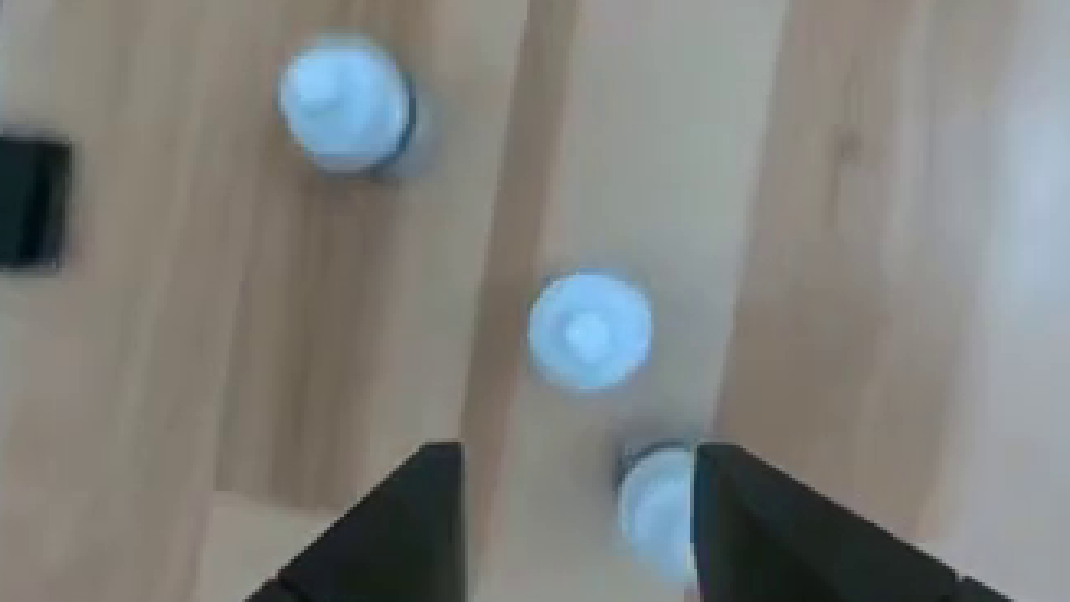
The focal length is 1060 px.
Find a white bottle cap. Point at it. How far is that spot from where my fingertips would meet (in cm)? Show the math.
Where the fingertips would meet: pixel (581, 483), depth: about 10.9 cm
White bottle cap: pixel (659, 476), depth: about 15.4 cm
Ahead = object depth - fingertip depth = 15.4 - 10.9 = 4.5 cm
Right of the fingertips: about 1.6 cm
Down from the fingertips: about 0.7 cm
Distance = sqrt(ahead^2 + right^2 + down^2) = sqrt(4.5^2 + 1.6^2 + 0.7^2) = 4.8 cm
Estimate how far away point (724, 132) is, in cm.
18.4
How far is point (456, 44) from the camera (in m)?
0.188
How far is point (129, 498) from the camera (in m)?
0.197
